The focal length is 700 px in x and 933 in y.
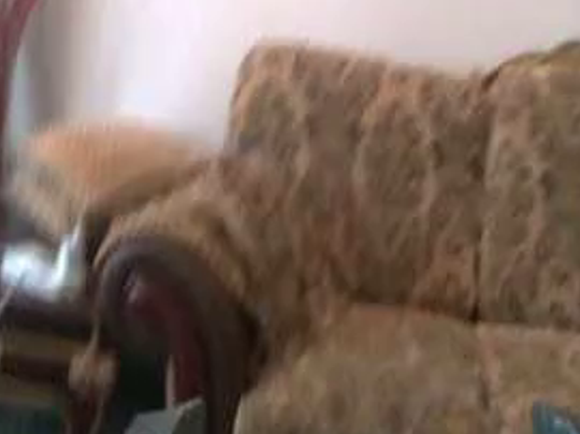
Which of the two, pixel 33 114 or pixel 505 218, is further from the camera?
pixel 33 114

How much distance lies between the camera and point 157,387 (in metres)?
1.507

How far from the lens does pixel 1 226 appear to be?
6.543ft

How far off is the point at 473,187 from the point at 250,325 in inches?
29.77

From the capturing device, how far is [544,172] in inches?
73.43

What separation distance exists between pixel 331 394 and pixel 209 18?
3.908 feet

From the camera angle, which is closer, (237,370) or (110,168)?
(237,370)

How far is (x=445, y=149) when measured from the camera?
1.917 meters

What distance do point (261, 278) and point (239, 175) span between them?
0.573 feet

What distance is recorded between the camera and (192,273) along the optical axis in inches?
56.94

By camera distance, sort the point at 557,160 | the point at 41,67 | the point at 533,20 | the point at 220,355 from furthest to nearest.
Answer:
the point at 41,67 > the point at 533,20 > the point at 557,160 > the point at 220,355

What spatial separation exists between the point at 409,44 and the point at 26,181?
1182 millimetres

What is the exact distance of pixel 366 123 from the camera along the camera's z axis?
1.938 m

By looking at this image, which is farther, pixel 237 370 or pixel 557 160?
pixel 557 160

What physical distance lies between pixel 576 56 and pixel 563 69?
5.23 inches

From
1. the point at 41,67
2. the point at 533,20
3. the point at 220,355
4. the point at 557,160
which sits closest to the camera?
the point at 220,355

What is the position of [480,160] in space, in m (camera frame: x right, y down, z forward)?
(0.535, -0.120, 1.913)

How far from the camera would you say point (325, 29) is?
220.3 centimetres

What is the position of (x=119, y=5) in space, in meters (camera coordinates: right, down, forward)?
(-0.556, -0.525, 2.325)

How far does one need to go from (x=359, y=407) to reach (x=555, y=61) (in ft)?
3.498

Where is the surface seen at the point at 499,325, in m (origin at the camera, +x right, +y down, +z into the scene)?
(0.565, 0.217, 1.838)

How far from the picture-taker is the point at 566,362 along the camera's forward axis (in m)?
1.599

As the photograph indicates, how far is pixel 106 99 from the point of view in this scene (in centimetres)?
237.8
